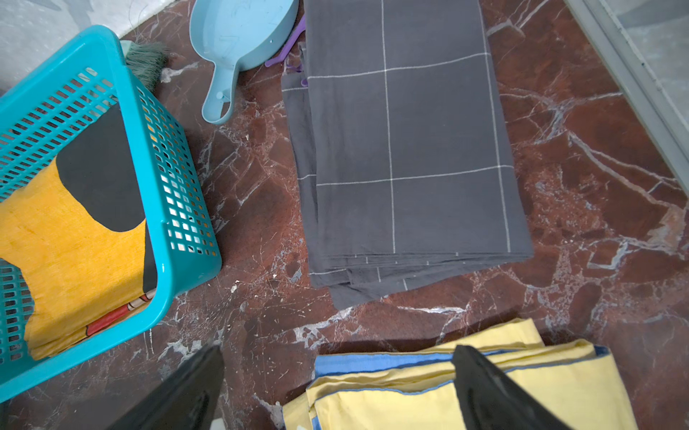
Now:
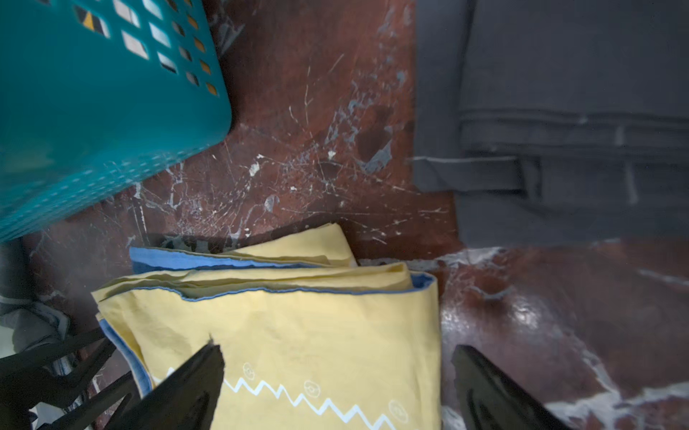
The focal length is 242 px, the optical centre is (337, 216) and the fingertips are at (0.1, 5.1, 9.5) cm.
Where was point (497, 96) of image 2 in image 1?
[329, 250]
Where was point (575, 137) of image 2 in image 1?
[356, 262]
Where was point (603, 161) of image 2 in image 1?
[368, 268]
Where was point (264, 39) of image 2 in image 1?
[239, 226]
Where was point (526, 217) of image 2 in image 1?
[354, 292]
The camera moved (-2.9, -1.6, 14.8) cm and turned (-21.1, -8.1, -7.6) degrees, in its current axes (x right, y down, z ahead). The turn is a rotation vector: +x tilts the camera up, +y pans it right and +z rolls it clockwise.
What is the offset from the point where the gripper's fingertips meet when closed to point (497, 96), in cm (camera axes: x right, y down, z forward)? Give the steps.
Match in image 1: (329, 250)
Lens distortion: small
Corrected for the turn = (329, 250) rotated by (21.1, 8.1, 7.6) degrees = (365, 161)
Shift in x = 365 - 497 = -132 px
Pixels from centre = 365 - 337 = 28 px
Depth = (focal length · move right - pixels from centre · move ahead) / shift = (242 · (-2.9) - 28 · 14.8) / (-132) = (-701.8 - 414.4) / (-132) = -1116.2 / (-132) = 8.5 cm
Right of the camera ≈ 5.6 cm
Down from the camera ≈ -3.9 cm
From the fingertips = (right, down, depth) - fingertips = (5.6, -3.9, 8.5) - (0.1, 5.1, 9.5) = (5.5, -9.0, -1.0) cm
Would closing now pinch that exact spot? no
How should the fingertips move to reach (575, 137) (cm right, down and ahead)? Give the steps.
Match in image 1: (356, 262)
Lens distortion: small
Corrected for the turn = (356, 262) rotated by (21.1, 8.1, 7.6) degrees = (391, 177)
Shift in x = 391 - 575 = -184 px
Pixels from centre = 391 - 337 = 54 px
Depth = (focal length · move right - pixels from centre · move ahead) / shift = (242 · (-2.9) - 54 · 14.8) / (-184) = (-701.8 - 799.2) / (-184) = -1501 / (-184) = 8.2 cm
Right of the camera ≈ 8.1 cm
Down from the camera ≈ -2.5 cm
From the fingertips = (right, down, depth) - fingertips = (8.1, -2.5, 8.2) - (0.1, 5.1, 9.5) = (8.0, -7.6, -1.3) cm
Would closing now pinch that exact spot? no
